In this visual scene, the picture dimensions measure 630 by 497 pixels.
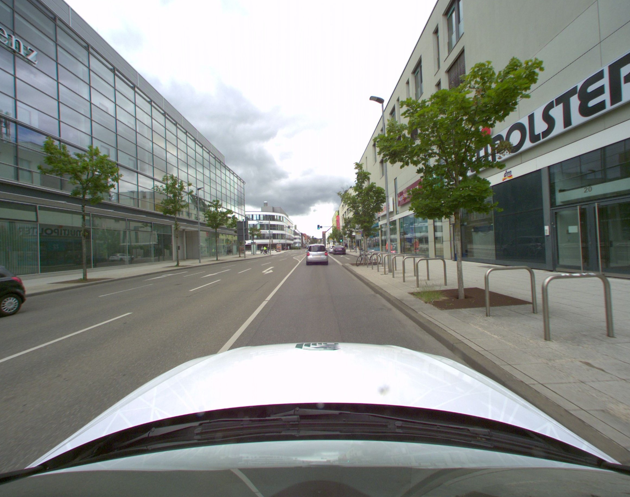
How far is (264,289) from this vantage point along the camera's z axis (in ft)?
29.8

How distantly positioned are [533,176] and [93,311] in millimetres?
15128

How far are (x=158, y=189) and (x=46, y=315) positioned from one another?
18314mm

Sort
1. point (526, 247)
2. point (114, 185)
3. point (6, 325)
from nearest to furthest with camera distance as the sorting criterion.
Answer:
point (6, 325) → point (526, 247) → point (114, 185)

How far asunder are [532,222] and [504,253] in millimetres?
2063

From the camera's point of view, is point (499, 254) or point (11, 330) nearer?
point (11, 330)

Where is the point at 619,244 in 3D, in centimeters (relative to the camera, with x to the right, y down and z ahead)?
(1084, -13, 947)

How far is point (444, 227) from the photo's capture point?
677 inches

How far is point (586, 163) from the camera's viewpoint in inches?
371

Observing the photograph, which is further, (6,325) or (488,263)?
(488,263)

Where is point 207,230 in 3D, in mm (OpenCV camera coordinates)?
(-16052, -2711, 38972)

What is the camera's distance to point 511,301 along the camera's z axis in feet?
18.7

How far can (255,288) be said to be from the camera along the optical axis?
30.3 feet

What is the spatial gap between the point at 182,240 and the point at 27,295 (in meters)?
30.8

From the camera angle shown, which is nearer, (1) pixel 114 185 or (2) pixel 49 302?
(2) pixel 49 302

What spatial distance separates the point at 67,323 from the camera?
19.3 feet

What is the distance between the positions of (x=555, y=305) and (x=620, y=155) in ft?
28.5

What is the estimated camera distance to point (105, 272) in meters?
19.0

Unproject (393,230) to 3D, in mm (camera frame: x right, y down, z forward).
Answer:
(9706, -2244, 32615)

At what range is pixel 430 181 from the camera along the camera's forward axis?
19.4 feet

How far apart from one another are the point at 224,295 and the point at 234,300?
1.23 metres

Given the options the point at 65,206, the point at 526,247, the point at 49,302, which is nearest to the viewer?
the point at 49,302

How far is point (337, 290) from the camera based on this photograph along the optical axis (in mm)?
8664
